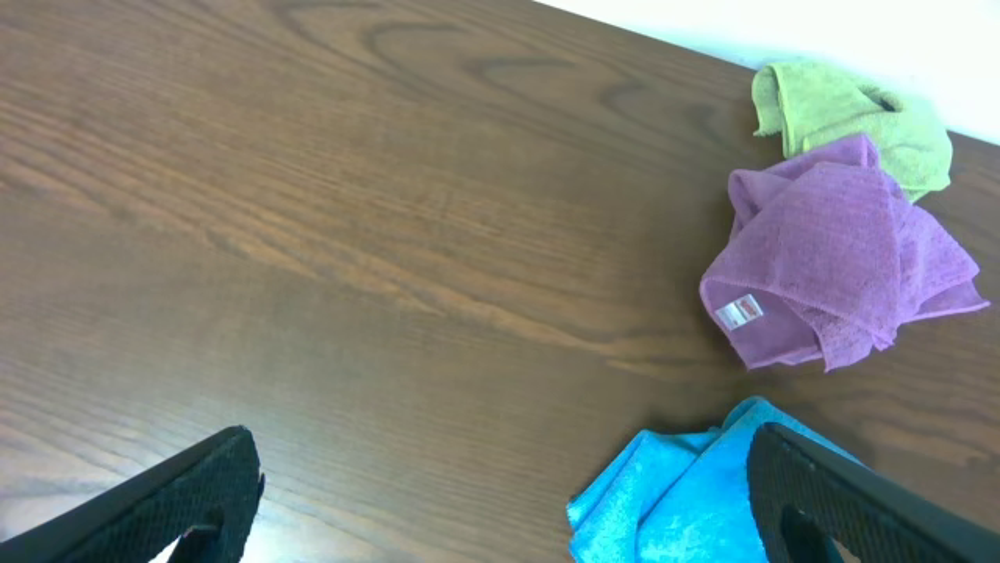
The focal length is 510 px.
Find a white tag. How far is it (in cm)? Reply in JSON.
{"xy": [741, 311], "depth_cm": 42.2}
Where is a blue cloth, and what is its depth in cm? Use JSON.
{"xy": [661, 510], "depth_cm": 34.9}
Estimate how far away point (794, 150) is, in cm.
48.4
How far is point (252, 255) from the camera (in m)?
0.416
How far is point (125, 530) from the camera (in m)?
0.063
